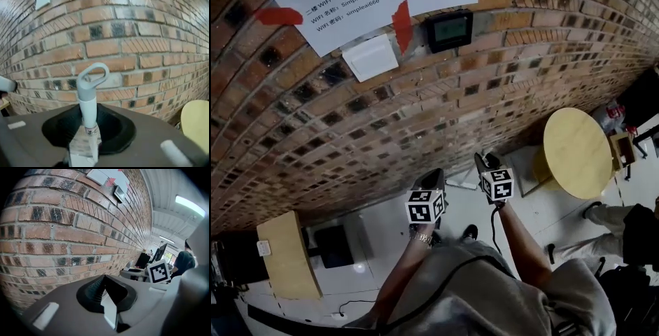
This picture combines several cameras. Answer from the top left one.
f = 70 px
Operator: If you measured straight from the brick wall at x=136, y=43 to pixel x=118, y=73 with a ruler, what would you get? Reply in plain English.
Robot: Around 0.124 m.
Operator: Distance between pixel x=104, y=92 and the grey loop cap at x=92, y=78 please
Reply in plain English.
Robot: I get 0.079 m.
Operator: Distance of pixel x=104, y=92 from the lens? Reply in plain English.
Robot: 0.275 m from the camera.
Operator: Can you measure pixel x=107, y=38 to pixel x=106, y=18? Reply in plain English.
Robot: Just about 0.073 m.
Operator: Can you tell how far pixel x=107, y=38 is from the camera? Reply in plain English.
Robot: About 0.194 m.
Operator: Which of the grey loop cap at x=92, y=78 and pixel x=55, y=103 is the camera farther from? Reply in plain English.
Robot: Pixel x=55, y=103 is the farther one.
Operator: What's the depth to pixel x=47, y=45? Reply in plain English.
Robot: Around 0.181 m.
